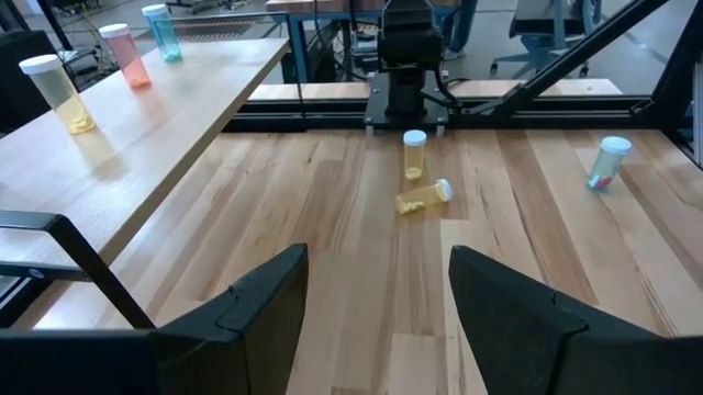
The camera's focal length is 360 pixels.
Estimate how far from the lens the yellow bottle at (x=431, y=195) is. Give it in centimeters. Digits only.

41.1

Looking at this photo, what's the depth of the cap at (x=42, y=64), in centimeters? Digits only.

27.9

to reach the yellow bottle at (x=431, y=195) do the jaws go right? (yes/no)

yes

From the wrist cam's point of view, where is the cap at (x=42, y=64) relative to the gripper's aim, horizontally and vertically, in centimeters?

left 25.8, up 6.2

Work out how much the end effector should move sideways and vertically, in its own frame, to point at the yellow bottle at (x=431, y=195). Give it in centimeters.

right 7.8, down 8.0

